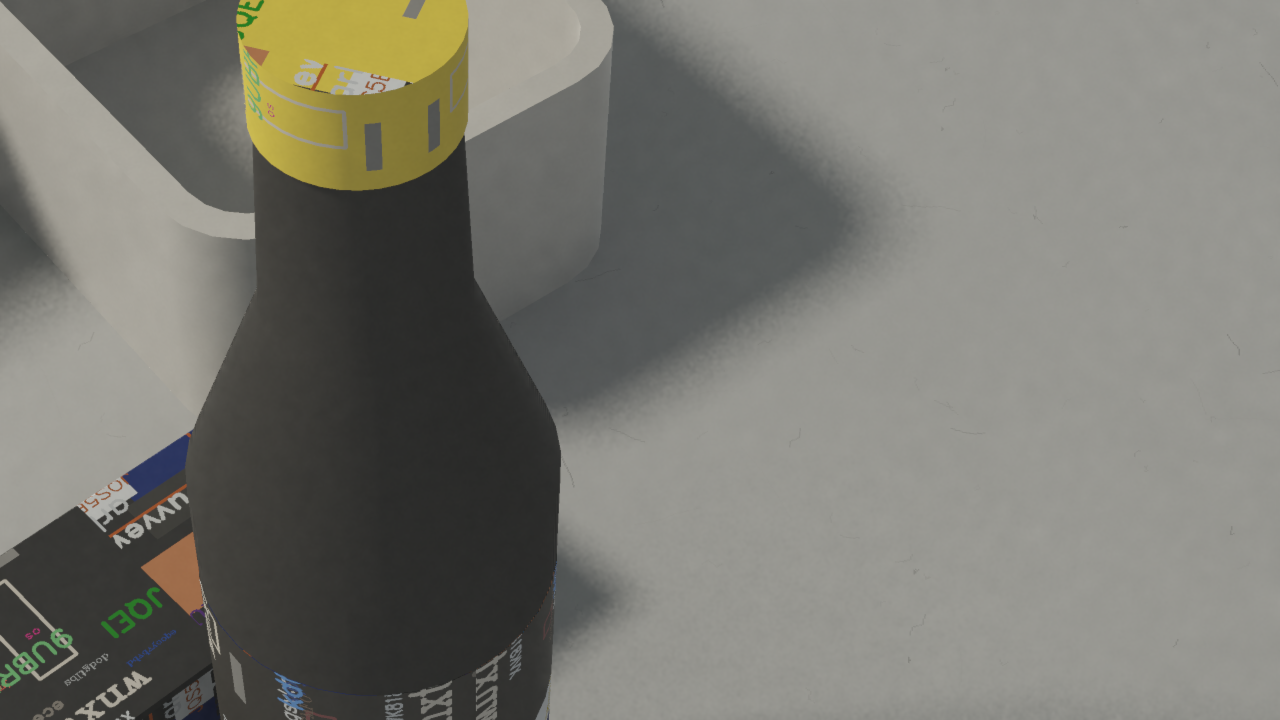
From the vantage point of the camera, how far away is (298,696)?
37.3 cm

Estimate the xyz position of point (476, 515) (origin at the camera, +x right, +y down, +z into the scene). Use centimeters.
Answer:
(-2.5, 2.4, 35.0)

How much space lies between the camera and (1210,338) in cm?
58.5

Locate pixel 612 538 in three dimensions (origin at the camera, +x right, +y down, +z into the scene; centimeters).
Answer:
(-0.6, 4.1, 53.4)

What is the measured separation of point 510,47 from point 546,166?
5.1cm

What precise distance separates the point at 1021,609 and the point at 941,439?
5.1 cm

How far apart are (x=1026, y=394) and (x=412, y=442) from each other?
0.265m

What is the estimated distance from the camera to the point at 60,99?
1.706 feet

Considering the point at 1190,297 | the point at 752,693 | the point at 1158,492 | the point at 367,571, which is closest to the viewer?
the point at 367,571

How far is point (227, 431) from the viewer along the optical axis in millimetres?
349

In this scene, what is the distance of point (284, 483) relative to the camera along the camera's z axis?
1.124 ft

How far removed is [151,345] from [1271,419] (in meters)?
0.273

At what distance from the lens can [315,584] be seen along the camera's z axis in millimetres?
349

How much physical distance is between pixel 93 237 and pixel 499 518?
226 mm

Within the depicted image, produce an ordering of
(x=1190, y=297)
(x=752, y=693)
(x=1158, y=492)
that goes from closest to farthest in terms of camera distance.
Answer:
(x=752, y=693) → (x=1158, y=492) → (x=1190, y=297)

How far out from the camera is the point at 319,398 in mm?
333

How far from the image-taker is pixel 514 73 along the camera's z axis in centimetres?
58.8

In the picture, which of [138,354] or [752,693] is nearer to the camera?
[752,693]

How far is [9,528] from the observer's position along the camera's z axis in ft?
1.726

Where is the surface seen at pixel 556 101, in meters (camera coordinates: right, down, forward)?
(-0.019, -0.060, 0.533)

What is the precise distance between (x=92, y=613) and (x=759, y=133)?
24.2 centimetres

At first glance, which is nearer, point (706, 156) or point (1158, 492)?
point (1158, 492)
